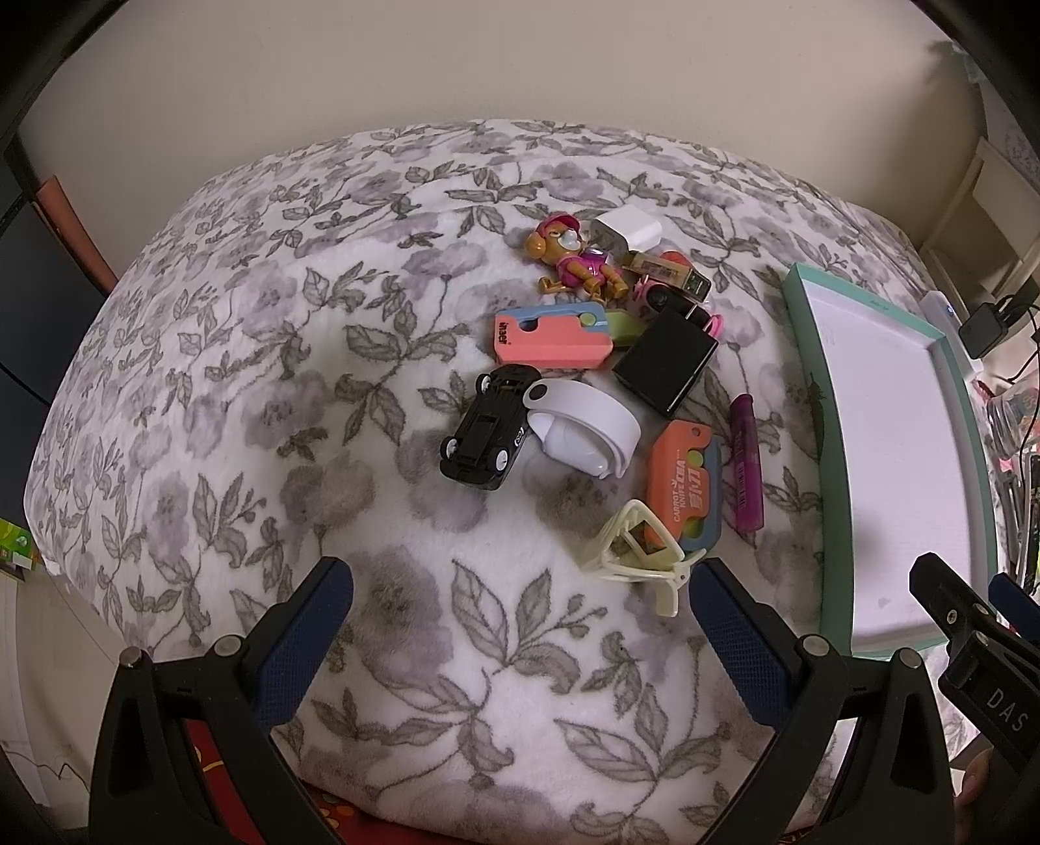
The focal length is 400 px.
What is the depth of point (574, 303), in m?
0.26
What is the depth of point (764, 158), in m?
0.36
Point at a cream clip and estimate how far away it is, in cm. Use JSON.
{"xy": [634, 550], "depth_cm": 18.2}
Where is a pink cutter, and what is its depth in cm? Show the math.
Position in the image: (553, 338)
Edges: (493, 343), (610, 333)
Size in the image = sqrt((610 - 493)**2 + (343 - 333)**2) = 117 px
Real size ~ 7.0 cm
Distance = focal length * real size / size in the image = 400 * 7.0 / 117 = 23.9 cm
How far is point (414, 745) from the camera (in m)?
0.16
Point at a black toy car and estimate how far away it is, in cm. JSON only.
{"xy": [485, 434], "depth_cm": 19.6}
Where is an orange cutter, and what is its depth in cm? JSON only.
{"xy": [683, 485], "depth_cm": 18.6}
